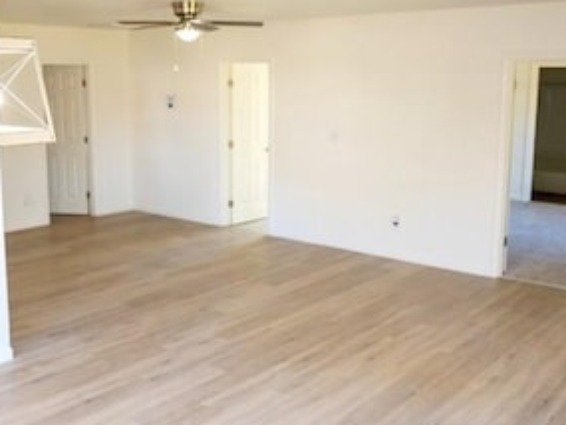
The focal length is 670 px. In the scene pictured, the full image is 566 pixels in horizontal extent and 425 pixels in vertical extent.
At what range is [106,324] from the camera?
505cm

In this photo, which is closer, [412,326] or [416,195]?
[412,326]

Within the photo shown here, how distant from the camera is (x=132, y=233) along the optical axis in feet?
26.2

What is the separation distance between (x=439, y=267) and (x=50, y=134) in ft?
16.9

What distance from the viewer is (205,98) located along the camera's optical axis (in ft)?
27.1

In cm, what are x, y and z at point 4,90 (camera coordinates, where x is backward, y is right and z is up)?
(-208, -88, 39)

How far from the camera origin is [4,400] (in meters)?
3.85

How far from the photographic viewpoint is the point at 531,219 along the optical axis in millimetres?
9139

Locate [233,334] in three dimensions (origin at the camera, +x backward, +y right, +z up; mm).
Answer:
(-4918, -367, -887)

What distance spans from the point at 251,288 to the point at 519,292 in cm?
233

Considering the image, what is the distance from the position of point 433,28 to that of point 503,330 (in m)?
2.91

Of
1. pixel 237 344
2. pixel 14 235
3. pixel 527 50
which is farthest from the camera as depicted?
pixel 14 235

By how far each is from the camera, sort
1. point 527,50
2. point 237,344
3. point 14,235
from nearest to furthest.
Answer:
point 237,344
point 527,50
point 14,235

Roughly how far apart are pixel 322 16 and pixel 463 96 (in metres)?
1.71

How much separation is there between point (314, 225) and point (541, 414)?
13.2ft

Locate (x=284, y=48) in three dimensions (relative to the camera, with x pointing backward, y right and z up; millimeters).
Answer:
(-7437, 14, 1819)

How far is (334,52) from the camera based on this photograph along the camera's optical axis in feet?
23.2

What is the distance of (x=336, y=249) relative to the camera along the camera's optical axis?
7392mm

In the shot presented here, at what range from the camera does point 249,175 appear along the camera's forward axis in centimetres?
872

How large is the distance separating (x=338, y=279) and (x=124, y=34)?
4658 mm

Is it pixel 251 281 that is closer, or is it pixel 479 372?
pixel 479 372

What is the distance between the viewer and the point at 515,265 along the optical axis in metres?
6.85

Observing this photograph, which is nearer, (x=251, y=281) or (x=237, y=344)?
(x=237, y=344)
